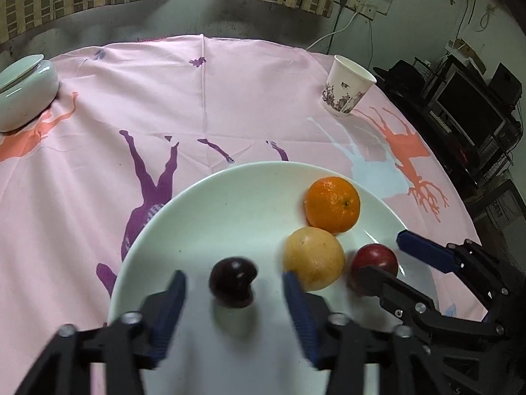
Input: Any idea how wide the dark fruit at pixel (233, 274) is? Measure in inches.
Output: 1.0 inches.
